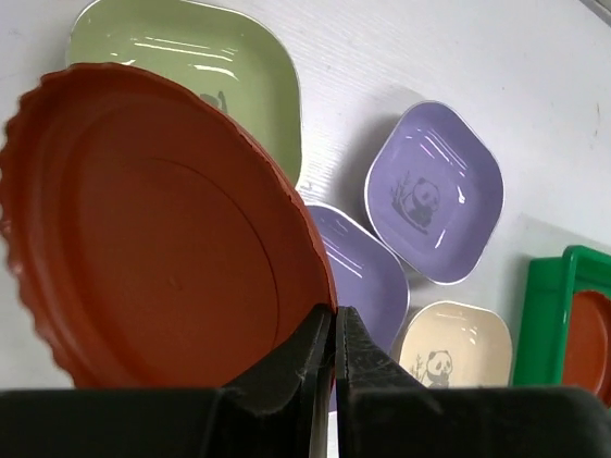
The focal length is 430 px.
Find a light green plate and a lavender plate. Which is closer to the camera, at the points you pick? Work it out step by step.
Light green plate: pixel (215, 51), depth ≈ 30.1 cm
Lavender plate: pixel (433, 185), depth ≈ 41.4 cm
Depths: 30.1 < 41.4
Closer: light green plate
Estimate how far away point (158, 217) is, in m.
0.156
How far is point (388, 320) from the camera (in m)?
0.363
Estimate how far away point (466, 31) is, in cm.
43.4
